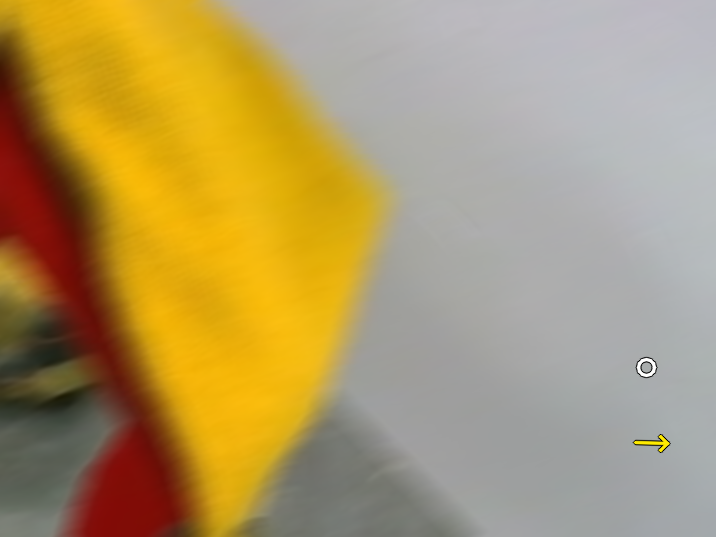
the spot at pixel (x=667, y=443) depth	83.5cm.
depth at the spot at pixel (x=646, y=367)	83.3cm.
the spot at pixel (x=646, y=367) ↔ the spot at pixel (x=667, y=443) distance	6.4cm.
